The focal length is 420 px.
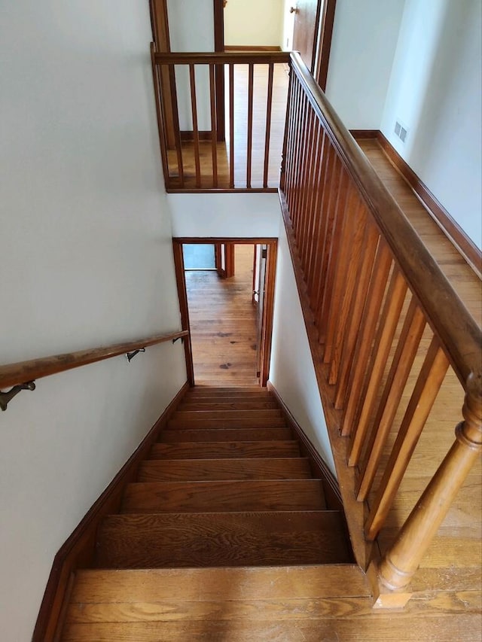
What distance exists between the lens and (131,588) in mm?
1229

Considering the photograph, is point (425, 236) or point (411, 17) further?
point (411, 17)

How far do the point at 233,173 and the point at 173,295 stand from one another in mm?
1127

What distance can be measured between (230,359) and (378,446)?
4680 millimetres

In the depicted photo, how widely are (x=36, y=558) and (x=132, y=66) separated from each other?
2.20 m

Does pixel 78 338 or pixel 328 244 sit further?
pixel 328 244

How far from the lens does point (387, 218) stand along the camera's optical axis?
3.32 ft

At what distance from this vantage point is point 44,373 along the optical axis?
1.03 m

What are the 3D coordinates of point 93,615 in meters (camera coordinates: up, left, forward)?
(-0.84, 0.42, 1.20)

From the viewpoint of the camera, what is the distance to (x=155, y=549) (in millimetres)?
1531

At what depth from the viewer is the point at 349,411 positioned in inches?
56.2

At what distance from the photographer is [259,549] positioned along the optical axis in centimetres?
151

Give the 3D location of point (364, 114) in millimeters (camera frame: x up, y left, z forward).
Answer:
(1803, -1076, 3672)

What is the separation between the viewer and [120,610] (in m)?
1.19

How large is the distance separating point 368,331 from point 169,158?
3055 mm

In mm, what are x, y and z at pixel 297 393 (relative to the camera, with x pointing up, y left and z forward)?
(-446, -351, 2594)

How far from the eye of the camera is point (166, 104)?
350 centimetres

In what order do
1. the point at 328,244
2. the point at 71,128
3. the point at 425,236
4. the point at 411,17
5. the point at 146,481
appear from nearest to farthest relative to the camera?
the point at 71,128, the point at 328,244, the point at 146,481, the point at 425,236, the point at 411,17

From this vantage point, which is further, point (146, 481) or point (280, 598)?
point (146, 481)

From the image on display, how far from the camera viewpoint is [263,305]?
4.38 meters

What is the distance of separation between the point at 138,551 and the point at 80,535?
0.24 m

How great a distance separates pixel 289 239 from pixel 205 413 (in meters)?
1.55

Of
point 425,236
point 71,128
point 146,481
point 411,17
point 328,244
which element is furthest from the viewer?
point 411,17
